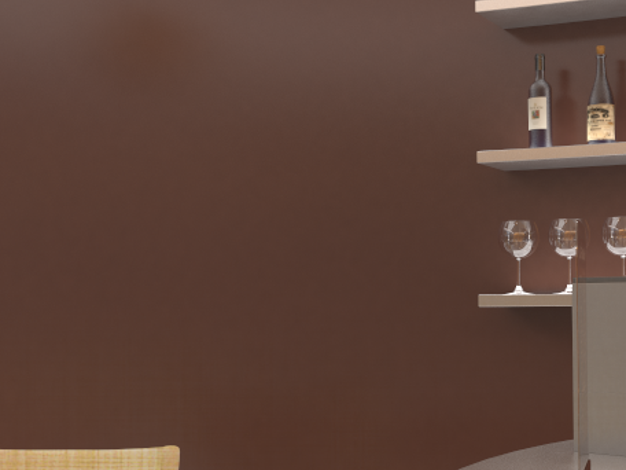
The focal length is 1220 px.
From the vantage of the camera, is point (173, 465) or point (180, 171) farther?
point (180, 171)

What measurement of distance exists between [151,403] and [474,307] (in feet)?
3.84

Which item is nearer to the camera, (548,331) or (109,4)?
(548,331)

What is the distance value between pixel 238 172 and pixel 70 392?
3.15 ft

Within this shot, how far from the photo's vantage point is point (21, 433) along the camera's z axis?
428 centimetres

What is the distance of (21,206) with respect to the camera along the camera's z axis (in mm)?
4323

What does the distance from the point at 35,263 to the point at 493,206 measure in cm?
162

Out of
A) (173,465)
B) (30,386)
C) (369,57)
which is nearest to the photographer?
(173,465)

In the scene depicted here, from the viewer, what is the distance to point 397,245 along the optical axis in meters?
3.92

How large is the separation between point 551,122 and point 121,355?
1675mm

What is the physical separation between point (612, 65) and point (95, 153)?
1.79m

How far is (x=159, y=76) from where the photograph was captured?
13.9 feet

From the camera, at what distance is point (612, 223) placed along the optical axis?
3430 mm

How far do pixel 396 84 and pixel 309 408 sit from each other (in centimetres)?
110

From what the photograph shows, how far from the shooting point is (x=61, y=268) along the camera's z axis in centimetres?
428

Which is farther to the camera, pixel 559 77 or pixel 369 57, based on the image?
pixel 369 57

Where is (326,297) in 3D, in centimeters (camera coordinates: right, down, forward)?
(4, 21, 401)

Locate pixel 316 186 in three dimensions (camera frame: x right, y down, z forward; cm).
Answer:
(1, -16, 404)

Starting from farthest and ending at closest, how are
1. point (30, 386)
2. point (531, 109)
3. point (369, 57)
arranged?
point (30, 386)
point (369, 57)
point (531, 109)

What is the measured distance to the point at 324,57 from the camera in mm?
4048

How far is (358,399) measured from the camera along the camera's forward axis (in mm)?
3947

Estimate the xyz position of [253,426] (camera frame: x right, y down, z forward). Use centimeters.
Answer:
(-20, 64, 407)

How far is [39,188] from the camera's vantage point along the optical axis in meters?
4.31
